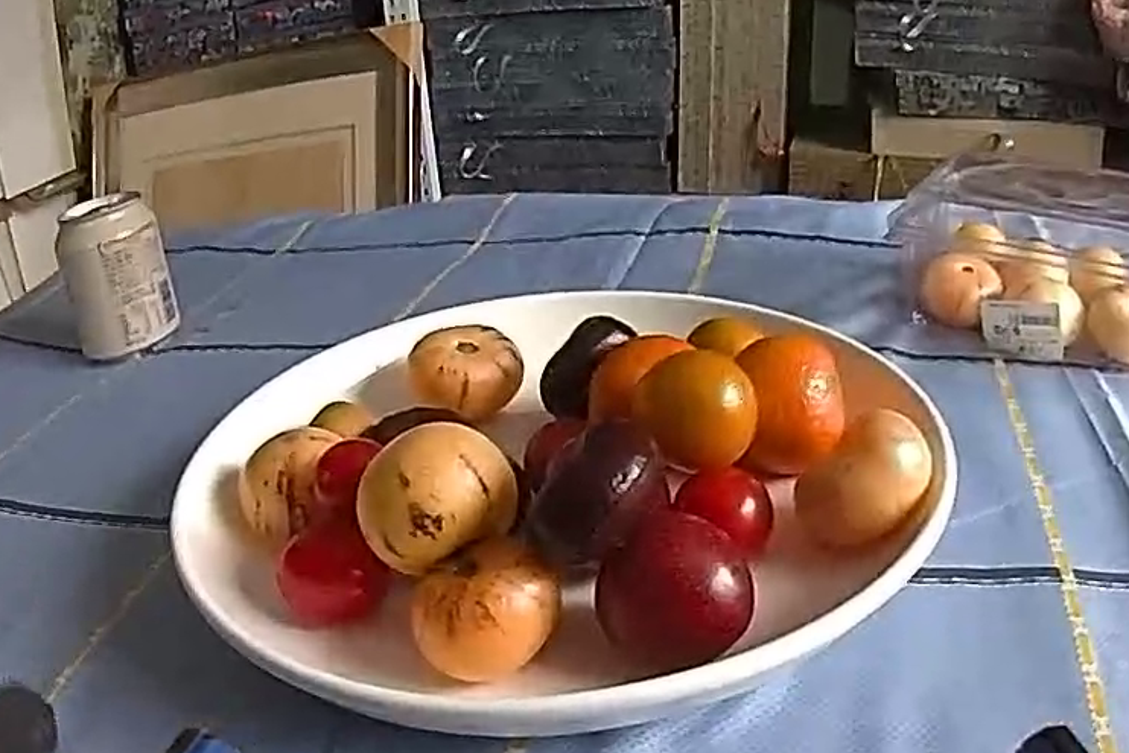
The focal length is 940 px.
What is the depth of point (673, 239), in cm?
57.6
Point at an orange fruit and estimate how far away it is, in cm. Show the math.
Location: (693, 400)
Endpoints: (664, 360), (737, 459)
Apparent size = √((737 - 664)² + (459 - 360)²) = 123 px
True size ≈ 3.8 cm
Distance = focal length × true size / apparent size = 940 × 3.8 / 123 = 29.0 cm
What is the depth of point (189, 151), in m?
1.371
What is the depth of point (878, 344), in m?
0.435
